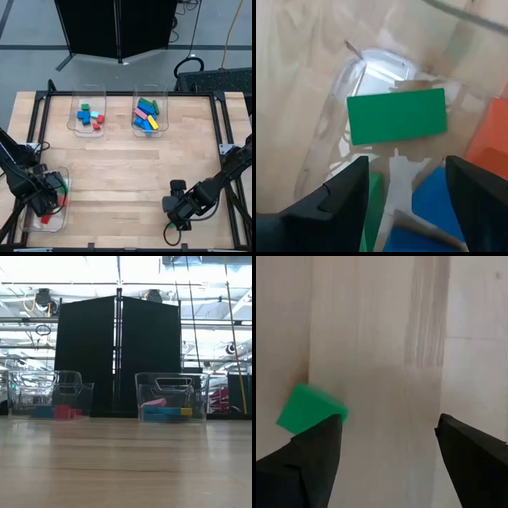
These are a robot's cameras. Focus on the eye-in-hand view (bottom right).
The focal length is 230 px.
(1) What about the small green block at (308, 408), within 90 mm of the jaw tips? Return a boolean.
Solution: True
